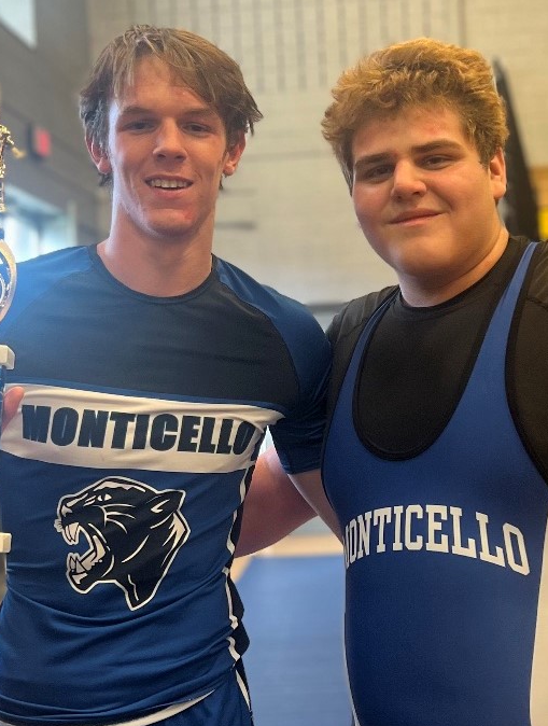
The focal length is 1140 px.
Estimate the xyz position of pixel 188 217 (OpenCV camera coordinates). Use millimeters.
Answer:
(-109, -189, 1473)

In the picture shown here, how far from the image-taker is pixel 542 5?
1073cm

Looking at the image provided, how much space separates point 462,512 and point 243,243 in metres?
9.83

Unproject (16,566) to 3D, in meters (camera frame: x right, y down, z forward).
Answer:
(-0.33, 0.26, 1.48)

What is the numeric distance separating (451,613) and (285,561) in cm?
766

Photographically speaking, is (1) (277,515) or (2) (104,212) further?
(2) (104,212)

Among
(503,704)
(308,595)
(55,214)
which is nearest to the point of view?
(503,704)

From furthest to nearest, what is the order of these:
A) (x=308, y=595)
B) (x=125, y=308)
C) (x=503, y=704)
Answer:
(x=308, y=595), (x=125, y=308), (x=503, y=704)

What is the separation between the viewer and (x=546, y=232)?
35.0 ft

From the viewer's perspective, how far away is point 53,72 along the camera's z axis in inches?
392

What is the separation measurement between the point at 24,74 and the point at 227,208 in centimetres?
267

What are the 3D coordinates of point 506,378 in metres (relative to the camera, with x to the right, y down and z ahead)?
(0.27, 0.02, 1.33)

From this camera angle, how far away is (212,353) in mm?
1530

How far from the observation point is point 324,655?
18.3 feet

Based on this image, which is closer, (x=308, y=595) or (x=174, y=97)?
(x=174, y=97)

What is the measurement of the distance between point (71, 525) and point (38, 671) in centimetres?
19

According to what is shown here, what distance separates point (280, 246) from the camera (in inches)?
433

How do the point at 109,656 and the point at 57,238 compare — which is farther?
the point at 57,238

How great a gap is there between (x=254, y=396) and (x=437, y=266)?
32cm

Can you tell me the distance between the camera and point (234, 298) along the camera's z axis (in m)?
1.58

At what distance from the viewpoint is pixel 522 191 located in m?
8.18

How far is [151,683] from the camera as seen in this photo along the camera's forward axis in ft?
4.74

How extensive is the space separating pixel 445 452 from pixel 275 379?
31cm
